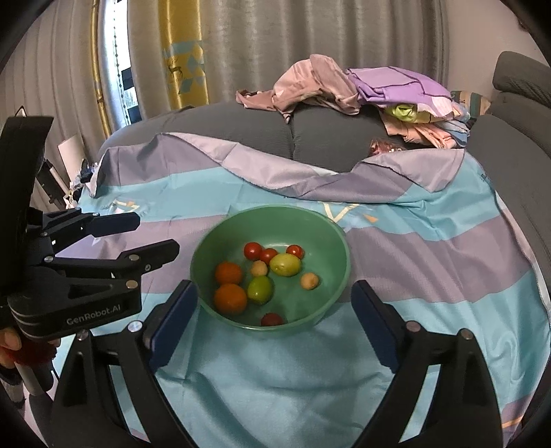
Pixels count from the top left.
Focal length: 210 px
Operator: For my lab report, what is the width of the yellow-green fruit near (284, 264)? [cm] Tell me briefly.
Robot: Around 4.8 cm, I'd say.
Operator: If I drew a straight line from the green bowl near (325, 241) to the green fruit near (260, 289), how long would it be? [cm] Tell me briefly.
Robot: Approximately 11.8 cm.
